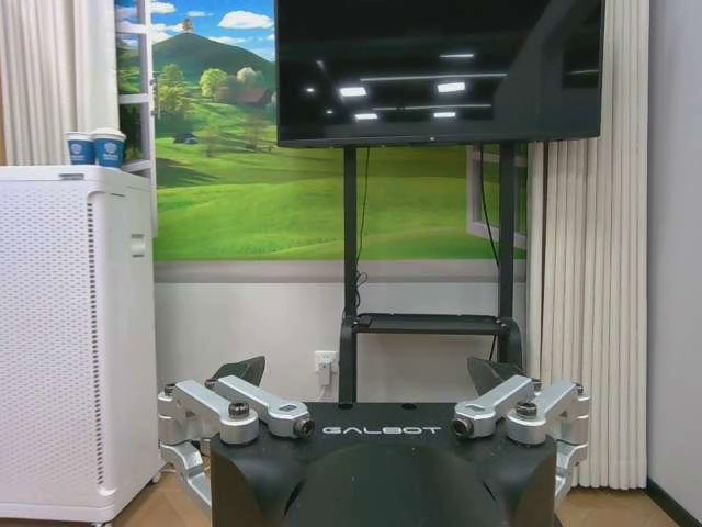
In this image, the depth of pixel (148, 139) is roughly 163 cm.
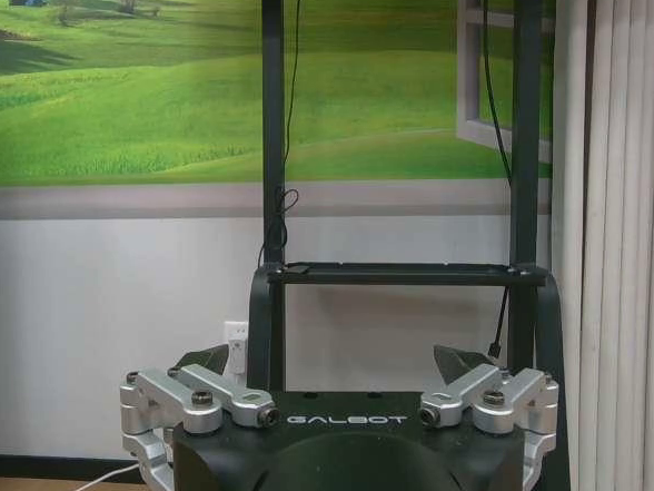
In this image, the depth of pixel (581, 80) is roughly 88 cm.
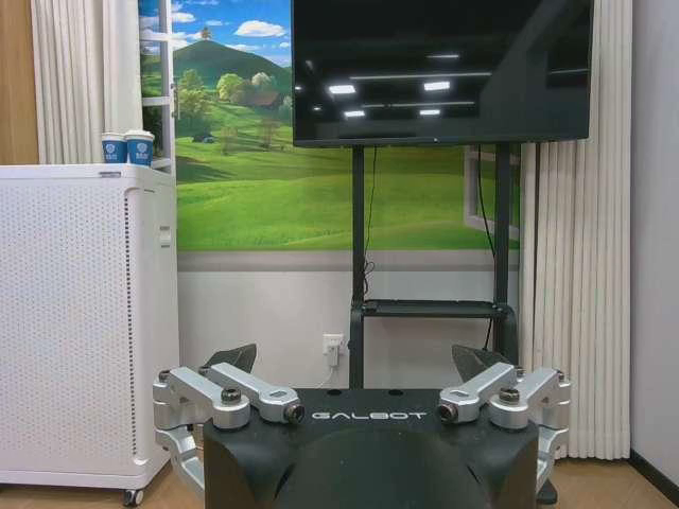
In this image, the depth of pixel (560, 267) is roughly 147 cm.
